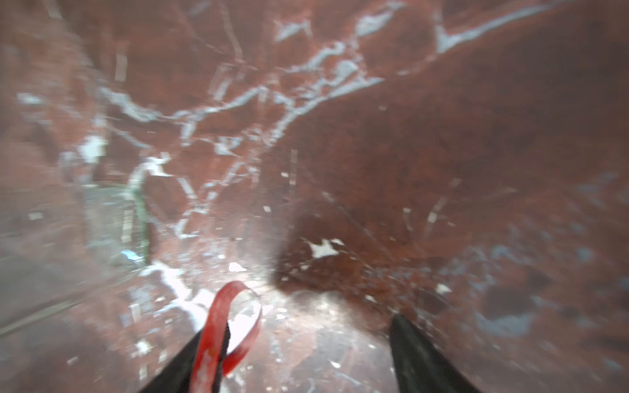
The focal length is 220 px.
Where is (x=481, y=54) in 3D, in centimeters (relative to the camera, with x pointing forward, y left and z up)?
(8.0, -6.3, 4.9)

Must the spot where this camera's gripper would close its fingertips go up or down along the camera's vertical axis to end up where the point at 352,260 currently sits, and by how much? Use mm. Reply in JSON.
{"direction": "up", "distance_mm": 23}

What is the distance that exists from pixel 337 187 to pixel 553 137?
7.7cm

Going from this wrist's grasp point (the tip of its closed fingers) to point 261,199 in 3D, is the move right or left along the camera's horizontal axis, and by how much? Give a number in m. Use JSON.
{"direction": "left", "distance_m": 0.023}

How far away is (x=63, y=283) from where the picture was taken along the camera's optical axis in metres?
0.166

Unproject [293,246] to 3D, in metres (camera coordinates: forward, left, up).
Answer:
(0.110, 0.007, -0.023)

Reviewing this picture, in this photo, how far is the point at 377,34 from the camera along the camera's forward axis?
89 mm

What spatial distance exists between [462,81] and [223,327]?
12.7 centimetres

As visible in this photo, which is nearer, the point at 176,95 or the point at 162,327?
the point at 176,95

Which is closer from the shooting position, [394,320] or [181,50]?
[394,320]

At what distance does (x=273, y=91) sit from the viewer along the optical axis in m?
0.104

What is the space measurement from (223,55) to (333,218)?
0.300 ft

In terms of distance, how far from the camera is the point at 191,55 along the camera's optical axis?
114 mm

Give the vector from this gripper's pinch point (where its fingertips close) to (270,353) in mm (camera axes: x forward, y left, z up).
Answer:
(25, 20, -28)

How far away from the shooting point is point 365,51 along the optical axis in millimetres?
91

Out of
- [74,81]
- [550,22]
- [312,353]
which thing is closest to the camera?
[550,22]

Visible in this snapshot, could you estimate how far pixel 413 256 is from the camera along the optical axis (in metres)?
0.094

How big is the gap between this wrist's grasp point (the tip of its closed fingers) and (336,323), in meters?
0.020

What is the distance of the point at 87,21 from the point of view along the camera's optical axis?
131 mm

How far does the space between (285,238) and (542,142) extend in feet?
0.349

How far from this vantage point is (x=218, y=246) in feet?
0.401

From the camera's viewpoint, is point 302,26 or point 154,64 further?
point 154,64

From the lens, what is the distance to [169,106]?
12.1 centimetres

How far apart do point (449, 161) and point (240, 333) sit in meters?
0.131

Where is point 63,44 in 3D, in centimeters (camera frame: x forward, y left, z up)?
(13.8, 15.3, 9.0)

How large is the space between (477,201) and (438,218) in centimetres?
1.5

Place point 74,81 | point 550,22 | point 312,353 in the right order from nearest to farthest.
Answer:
point 550,22 < point 312,353 < point 74,81
